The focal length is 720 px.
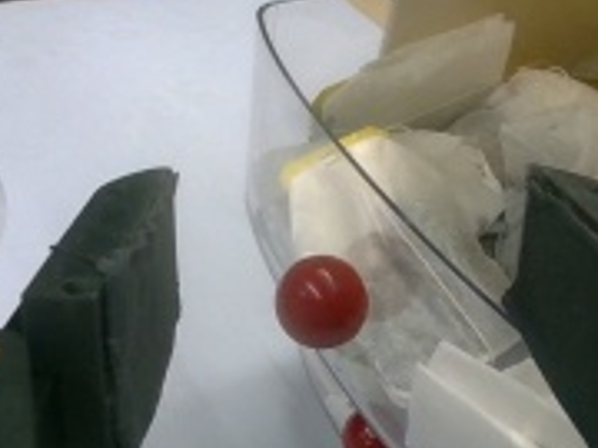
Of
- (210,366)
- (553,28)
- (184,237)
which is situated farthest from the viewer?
(184,237)

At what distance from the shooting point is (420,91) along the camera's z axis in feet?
0.642

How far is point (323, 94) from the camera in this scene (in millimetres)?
181

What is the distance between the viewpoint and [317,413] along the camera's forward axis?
274 millimetres

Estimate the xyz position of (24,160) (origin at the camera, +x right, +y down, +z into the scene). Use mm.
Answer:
(-131, -30, 340)

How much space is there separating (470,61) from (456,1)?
18 millimetres

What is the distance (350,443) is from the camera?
201 millimetres

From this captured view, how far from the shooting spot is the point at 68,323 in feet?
0.225

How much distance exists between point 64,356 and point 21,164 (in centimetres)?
29.2

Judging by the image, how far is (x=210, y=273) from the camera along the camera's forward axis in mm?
312

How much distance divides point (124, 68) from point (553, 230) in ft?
1.183

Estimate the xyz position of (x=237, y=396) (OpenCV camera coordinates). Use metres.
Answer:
(-0.023, 0.063, 0.272)

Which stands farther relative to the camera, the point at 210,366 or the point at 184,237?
the point at 184,237

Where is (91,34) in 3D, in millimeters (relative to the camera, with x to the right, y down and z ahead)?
(-127, -116, 430)

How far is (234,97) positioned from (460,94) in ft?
0.738

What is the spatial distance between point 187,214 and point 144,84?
0.106m

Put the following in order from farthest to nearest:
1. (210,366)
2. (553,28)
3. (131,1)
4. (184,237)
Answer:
(131,1) > (184,237) > (210,366) > (553,28)

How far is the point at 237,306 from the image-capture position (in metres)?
0.302

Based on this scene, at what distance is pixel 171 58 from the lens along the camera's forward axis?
0.428 metres

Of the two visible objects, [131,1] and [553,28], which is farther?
[131,1]

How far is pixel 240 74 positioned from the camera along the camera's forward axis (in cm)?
42.9

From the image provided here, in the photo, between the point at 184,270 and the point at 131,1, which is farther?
the point at 131,1

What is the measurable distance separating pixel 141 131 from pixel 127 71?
55 mm
